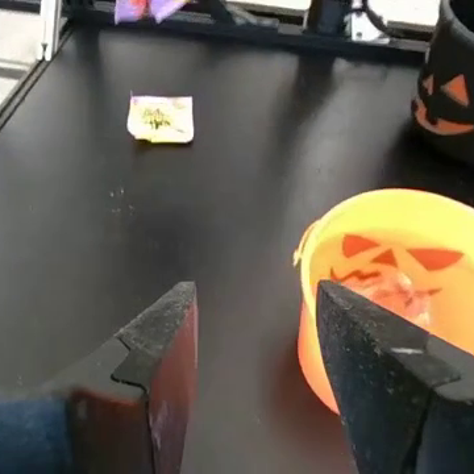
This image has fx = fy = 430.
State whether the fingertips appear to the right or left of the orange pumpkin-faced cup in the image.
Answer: Left
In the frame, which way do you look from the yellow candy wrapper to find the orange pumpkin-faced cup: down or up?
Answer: Down
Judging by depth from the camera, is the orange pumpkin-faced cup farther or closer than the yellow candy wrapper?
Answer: Closer
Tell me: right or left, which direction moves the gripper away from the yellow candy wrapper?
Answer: Right
